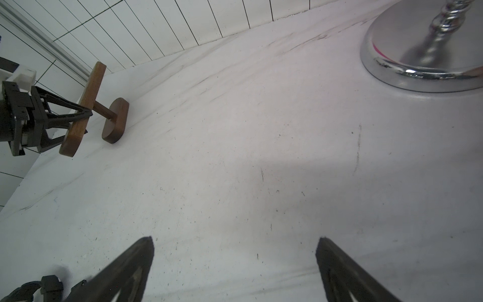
The wooden stand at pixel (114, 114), left or right of the fingertips, and how much? Measure in cm. No need to be exact.
29 to the left

If we only count the gripper's forward direction, how far is the wooden stand from the fingertips? Measure in cm. No need to be exact. Digits only.
33

